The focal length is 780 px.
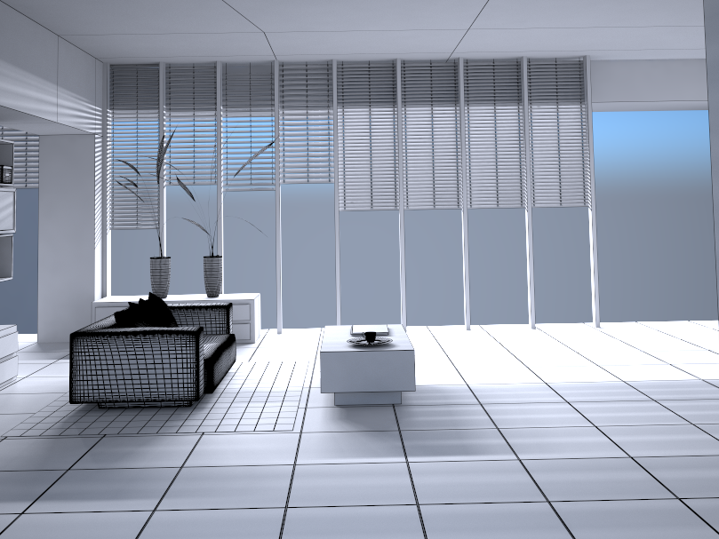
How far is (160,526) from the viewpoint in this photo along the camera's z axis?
359 centimetres

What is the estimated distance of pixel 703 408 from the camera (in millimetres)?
5401

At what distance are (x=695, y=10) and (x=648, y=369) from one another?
3133 mm

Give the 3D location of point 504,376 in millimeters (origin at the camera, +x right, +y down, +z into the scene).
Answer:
(1163, 842, 6484)

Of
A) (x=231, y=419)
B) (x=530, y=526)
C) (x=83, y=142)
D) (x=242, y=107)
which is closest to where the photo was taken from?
(x=530, y=526)

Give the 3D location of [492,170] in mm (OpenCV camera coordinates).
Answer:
(1519, -1131, 8862)

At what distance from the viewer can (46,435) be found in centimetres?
500

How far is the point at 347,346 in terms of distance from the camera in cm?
568

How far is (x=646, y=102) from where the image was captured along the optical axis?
9.10 m

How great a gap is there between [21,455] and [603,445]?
3.30 meters

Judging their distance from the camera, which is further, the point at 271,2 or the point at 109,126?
the point at 109,126

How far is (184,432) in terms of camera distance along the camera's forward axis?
5.02m

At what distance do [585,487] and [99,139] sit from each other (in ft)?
21.4

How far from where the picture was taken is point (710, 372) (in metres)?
6.48

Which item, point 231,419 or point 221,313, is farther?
point 221,313

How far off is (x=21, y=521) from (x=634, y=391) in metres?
4.16

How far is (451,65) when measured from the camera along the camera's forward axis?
874 cm

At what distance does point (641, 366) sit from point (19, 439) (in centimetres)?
480

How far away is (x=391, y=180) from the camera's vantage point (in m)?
8.83

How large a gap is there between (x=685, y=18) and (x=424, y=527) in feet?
18.1

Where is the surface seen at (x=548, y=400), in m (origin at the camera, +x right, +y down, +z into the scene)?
(1.32, 0.90, 5.66)

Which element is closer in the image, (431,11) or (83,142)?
(431,11)

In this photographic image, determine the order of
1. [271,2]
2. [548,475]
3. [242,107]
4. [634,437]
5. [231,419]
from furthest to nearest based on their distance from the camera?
[242,107]
[271,2]
[231,419]
[634,437]
[548,475]
